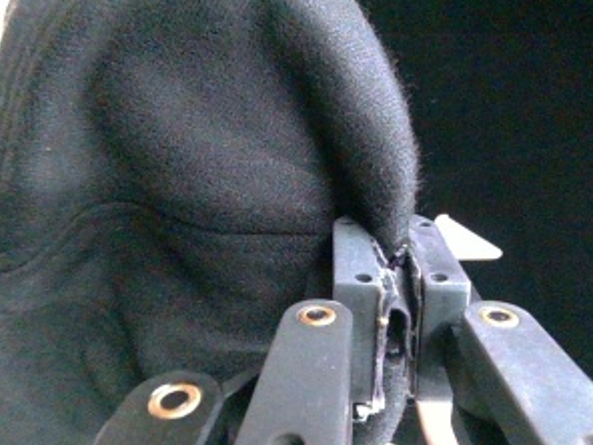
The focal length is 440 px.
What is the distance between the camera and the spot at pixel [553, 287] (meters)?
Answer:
Approx. 1.103m
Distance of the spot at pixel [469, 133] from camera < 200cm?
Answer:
Yes
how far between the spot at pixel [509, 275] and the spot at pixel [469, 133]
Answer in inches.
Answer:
Approx. 16.4in
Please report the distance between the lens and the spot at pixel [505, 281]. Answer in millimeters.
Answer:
Approx. 1176mm
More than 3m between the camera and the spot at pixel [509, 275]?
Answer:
No
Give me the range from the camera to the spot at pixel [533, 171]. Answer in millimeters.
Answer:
Approx. 1089mm
